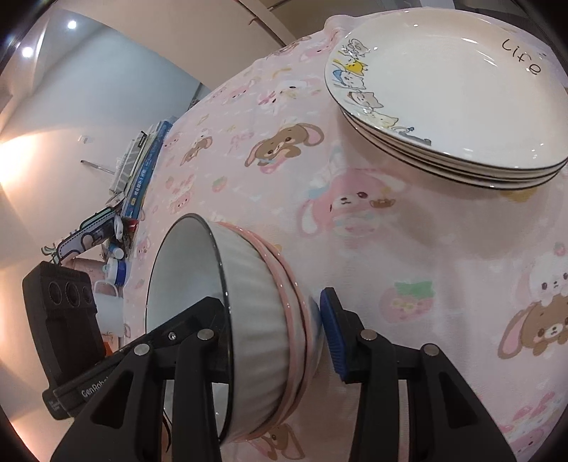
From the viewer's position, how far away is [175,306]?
13.4 centimetres

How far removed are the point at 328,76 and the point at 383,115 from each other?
52mm

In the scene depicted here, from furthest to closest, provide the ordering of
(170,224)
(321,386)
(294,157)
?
(170,224) > (294,157) > (321,386)

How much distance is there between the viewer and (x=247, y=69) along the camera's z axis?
1.114 feet

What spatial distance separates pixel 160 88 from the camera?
7.296 feet

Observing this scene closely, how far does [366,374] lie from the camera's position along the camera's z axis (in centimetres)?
6.1

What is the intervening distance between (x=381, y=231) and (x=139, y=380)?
144mm

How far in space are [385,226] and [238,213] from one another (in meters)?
0.14

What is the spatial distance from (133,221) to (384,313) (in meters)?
0.55

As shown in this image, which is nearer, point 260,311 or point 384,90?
point 260,311

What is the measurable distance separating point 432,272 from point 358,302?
0.163 feet

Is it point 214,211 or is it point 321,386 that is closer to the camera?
point 321,386

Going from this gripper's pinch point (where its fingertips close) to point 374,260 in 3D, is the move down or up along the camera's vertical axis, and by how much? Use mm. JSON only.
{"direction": "up", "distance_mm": 22}

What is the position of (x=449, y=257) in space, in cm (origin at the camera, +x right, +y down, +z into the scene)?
(9.6, 1.2, 9.9)

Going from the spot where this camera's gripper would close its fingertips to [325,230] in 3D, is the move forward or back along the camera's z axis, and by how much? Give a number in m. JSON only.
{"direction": "forward", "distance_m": 0.023}

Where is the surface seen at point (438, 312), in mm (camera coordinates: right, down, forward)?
(87, 42, 95)

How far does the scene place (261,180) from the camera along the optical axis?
20.7cm

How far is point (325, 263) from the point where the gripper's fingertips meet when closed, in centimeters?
3.7

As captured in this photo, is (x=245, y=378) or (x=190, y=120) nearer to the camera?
(x=245, y=378)

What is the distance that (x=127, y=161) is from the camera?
0.46 metres

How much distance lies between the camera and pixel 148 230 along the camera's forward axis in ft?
1.22

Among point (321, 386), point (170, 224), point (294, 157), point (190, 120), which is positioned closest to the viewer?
point (321, 386)

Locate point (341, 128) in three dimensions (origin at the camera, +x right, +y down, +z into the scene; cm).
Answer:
(4.9, -9.1, 16.2)

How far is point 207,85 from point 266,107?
1788 millimetres

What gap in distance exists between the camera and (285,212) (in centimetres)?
17.9

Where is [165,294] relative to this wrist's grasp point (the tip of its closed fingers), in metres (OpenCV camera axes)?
(-0.083, 0.003, 0.004)

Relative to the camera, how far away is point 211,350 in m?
0.07
